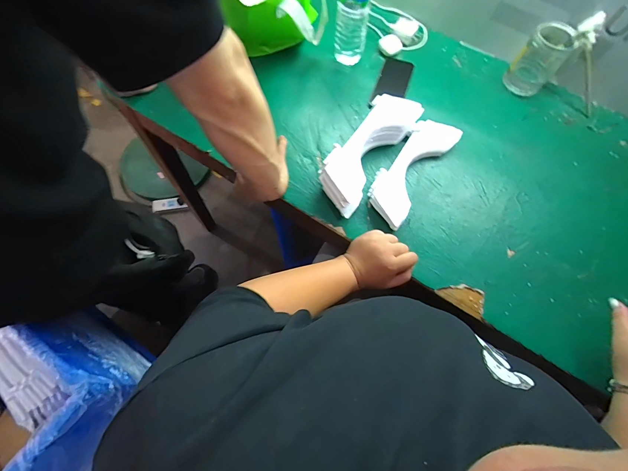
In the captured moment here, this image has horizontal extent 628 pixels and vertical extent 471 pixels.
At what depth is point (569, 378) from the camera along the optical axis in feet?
1.507

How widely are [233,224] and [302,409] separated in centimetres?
119.4

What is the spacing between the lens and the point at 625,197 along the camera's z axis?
1.944ft

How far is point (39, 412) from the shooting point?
1.460 ft

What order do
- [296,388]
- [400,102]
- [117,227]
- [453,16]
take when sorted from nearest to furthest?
1. [296,388]
2. [117,227]
3. [400,102]
4. [453,16]

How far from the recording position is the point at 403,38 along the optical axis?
27.69 inches

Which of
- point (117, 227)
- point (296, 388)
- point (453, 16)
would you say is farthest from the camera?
point (453, 16)

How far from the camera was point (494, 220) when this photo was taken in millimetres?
550

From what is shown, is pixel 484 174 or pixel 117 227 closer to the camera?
pixel 117 227

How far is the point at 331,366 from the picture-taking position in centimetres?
20.0

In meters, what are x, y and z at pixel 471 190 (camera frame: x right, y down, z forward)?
(0.306, -0.088, 0.572)

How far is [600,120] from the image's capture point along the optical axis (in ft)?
2.119

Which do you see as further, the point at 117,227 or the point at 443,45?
the point at 443,45

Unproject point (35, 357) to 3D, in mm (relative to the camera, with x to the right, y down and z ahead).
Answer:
(-398, 174, 422)

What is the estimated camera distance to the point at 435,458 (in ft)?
0.522

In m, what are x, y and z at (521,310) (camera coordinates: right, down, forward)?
(0.347, 0.126, 0.492)

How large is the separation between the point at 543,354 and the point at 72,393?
0.704 meters

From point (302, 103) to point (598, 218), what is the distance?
63.1 centimetres

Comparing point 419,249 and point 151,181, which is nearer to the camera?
point 419,249

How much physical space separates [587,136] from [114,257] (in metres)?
0.977

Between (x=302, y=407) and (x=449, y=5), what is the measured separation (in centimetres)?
97.1

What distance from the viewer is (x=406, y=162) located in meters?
0.558

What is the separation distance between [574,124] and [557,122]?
1.93 inches
